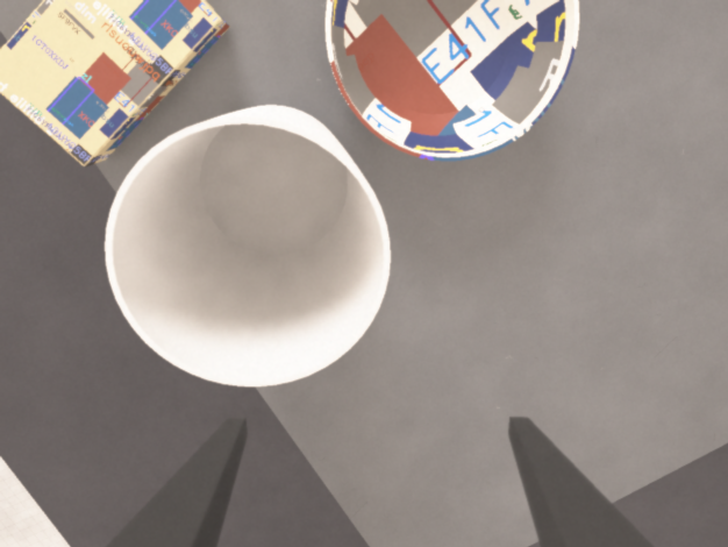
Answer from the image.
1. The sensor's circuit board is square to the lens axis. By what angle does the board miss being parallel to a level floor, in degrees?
18 deg
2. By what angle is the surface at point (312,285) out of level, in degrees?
89 deg
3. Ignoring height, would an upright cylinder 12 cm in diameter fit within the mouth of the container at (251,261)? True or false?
False
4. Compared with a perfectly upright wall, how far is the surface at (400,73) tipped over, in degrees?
90 deg
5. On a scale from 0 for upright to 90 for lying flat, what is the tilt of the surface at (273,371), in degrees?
0 deg
